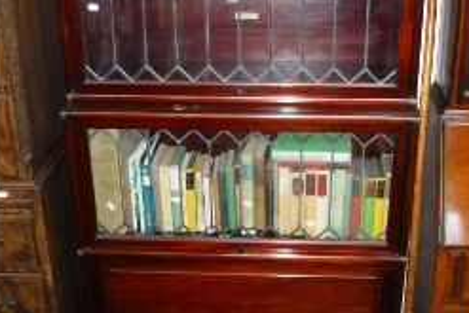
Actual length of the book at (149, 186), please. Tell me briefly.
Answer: 0.27 meters end to end.
